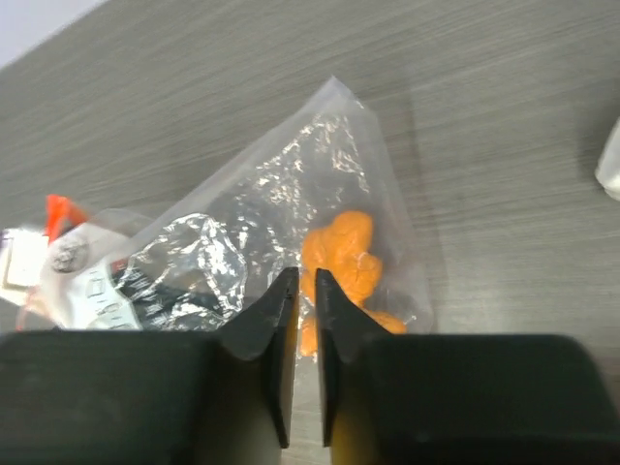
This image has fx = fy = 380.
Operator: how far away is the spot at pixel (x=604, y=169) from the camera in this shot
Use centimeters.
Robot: Maybe 22.8 cm.
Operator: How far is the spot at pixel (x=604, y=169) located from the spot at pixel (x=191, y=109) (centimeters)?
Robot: They're about 35.8 cm apart.
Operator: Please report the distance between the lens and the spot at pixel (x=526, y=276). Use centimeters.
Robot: The camera is 26.3 cm from the spot at pixel (x=526, y=276).
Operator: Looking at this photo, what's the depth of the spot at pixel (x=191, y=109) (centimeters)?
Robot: I'd estimate 39.5 cm.
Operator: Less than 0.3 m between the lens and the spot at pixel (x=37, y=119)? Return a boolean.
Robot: false
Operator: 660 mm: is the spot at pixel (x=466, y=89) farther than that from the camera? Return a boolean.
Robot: false
